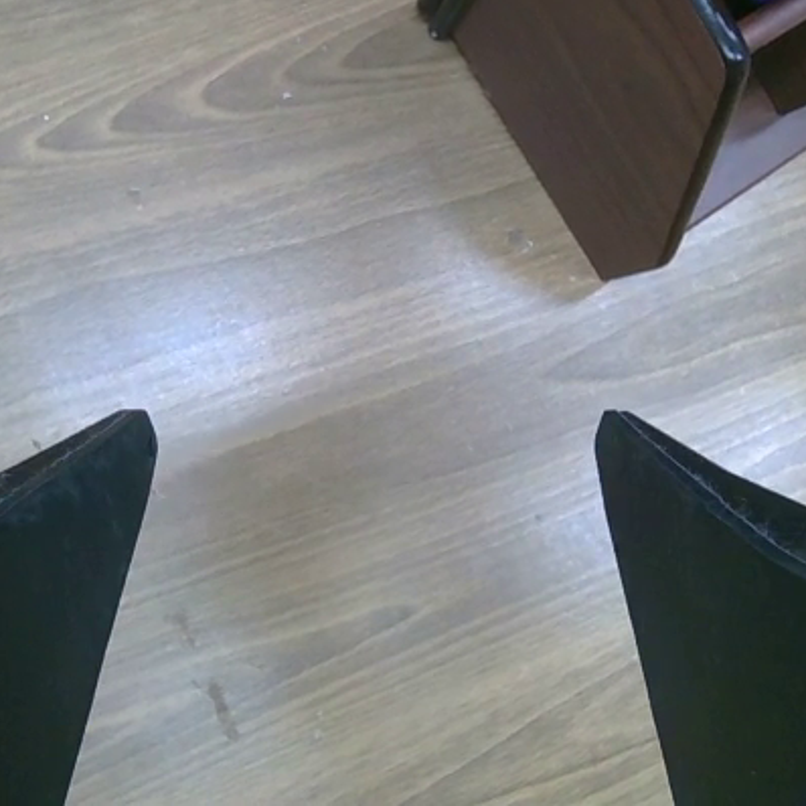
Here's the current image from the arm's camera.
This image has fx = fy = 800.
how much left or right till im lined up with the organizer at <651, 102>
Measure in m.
0.08 m right
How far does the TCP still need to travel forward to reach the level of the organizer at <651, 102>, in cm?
12 cm
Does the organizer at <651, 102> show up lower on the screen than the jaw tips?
no
